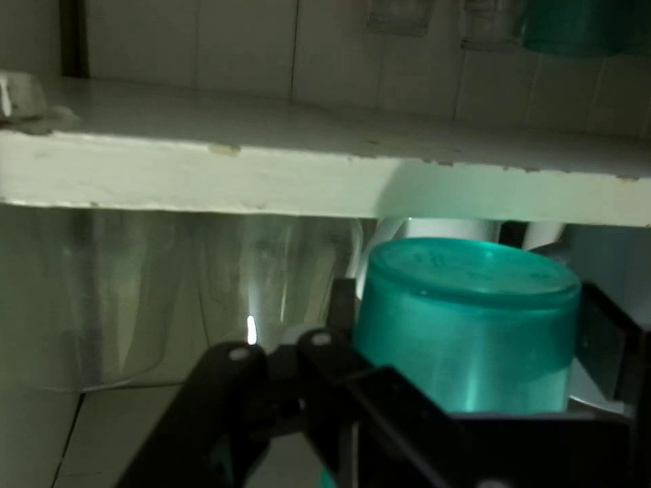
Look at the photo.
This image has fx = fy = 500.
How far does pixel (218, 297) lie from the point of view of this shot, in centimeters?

about 27.1cm

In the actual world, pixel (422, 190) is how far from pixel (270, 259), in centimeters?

about 10.9cm

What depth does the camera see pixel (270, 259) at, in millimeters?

about 256mm

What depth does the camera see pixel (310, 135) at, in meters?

about 0.211m

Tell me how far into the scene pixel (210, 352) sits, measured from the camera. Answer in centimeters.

about 11.6cm

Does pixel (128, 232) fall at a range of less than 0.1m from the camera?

no

